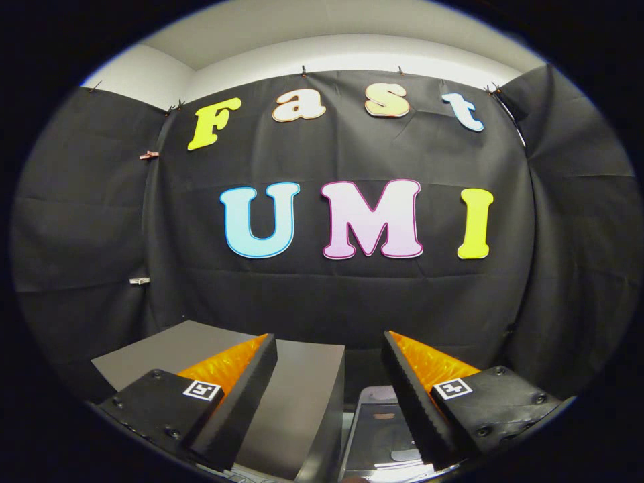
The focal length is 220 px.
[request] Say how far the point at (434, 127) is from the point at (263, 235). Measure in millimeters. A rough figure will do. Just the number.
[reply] 862
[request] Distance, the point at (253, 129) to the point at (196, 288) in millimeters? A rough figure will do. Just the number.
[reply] 909
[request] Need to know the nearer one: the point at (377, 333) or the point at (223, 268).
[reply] point at (377, 333)
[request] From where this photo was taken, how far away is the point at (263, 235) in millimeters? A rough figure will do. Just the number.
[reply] 853
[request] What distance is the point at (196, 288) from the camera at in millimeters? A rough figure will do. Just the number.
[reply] 958
